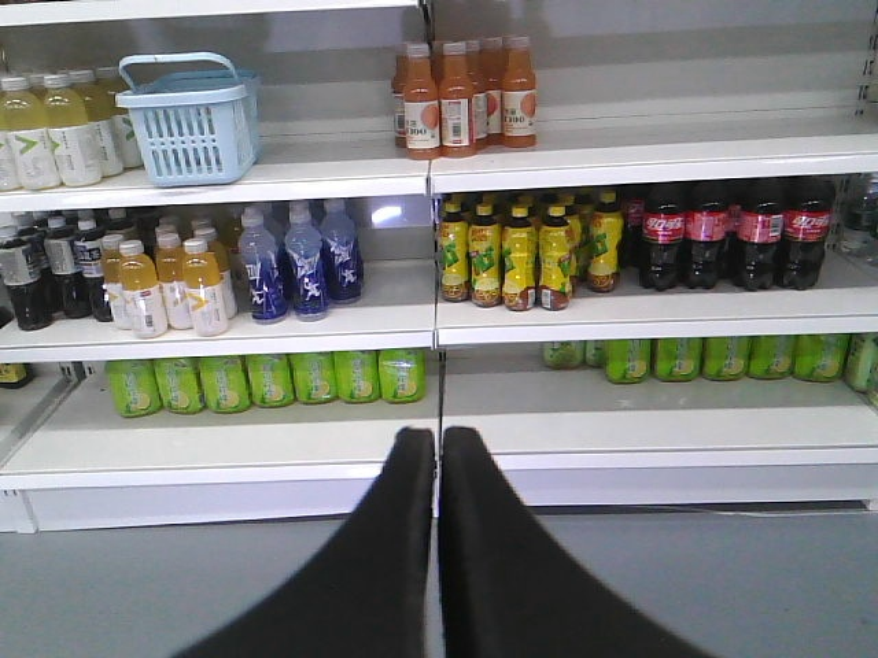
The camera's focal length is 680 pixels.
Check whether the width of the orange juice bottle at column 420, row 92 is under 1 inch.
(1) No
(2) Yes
1
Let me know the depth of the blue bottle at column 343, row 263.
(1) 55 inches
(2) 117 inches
1
